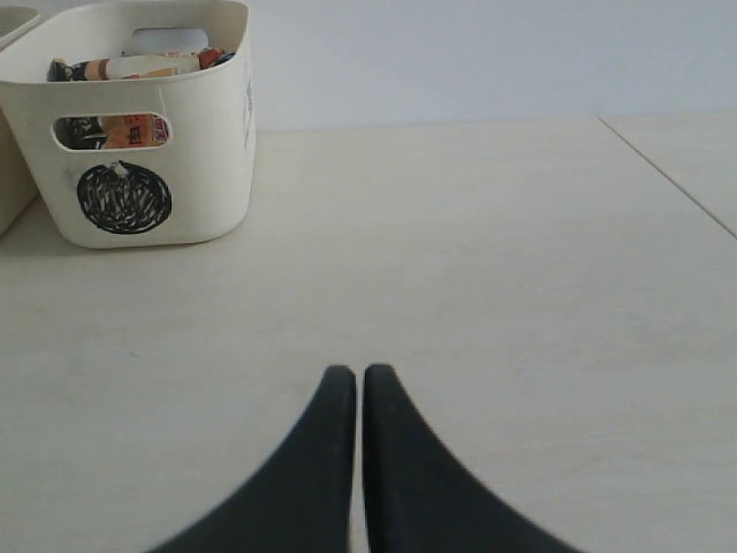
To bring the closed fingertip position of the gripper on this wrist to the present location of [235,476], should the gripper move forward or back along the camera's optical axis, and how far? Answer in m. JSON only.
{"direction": "forward", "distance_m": 0.173}

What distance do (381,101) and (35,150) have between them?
37.0 centimetres

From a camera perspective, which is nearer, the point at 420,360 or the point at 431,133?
the point at 420,360

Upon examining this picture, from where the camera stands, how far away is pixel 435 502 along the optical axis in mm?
69

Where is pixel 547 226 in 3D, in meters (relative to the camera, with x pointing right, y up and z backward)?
(0.156, 0.023, -0.490)

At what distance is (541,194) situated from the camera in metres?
0.536

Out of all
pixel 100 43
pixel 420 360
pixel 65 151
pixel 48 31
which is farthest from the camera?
pixel 100 43

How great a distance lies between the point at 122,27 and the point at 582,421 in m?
0.558

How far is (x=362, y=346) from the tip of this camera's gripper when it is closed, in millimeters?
252

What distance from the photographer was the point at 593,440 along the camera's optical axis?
1.017 ft

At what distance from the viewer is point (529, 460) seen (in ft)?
0.985

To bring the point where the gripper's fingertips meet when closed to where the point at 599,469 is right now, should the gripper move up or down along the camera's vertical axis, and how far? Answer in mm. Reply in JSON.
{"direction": "down", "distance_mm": 80}

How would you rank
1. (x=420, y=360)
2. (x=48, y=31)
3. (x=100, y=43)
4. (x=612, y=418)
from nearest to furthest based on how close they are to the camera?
1. (x=612, y=418)
2. (x=420, y=360)
3. (x=48, y=31)
4. (x=100, y=43)

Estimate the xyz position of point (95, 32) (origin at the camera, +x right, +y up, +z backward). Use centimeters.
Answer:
(-27.0, 21.9, -57.0)

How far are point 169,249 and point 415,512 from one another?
1.420 feet

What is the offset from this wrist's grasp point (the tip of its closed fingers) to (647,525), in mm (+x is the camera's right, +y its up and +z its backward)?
(133, -97, -150)

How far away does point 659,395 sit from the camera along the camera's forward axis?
336 mm

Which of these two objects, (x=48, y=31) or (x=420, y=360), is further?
(x=48, y=31)

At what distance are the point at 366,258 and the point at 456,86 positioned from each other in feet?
0.984

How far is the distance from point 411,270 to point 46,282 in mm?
275

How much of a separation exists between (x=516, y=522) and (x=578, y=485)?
25.5 centimetres

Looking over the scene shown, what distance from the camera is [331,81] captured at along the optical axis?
2.097 ft

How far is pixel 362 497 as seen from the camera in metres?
0.106

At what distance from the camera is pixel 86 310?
1.321 feet

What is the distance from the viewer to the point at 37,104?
0.379 meters

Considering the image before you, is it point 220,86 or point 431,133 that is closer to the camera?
point 220,86

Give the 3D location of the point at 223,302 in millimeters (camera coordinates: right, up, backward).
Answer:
(-102, -36, -409)
